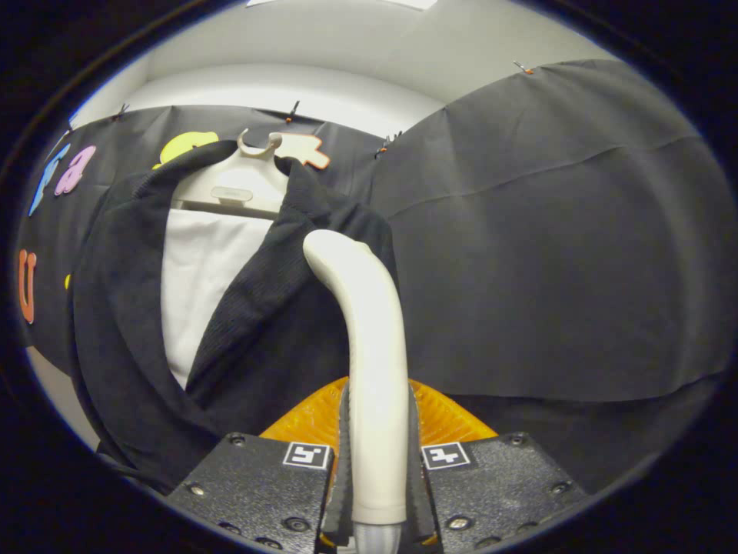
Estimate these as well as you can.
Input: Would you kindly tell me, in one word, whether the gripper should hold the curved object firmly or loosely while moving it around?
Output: Firmly
Input: What's the 3D distance the point @ (x=199, y=269) to the black jacket @ (x=275, y=332) in centimetres? A rough figure will do.
Output: 9 cm
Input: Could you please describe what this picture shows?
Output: A robotic gripper holds a curved, cream-coloured wand-like object in front of a black jacket on a pale hanger, with black cloth and colourful cut-out letters behind it.
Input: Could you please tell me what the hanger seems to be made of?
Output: It looks like plastic.
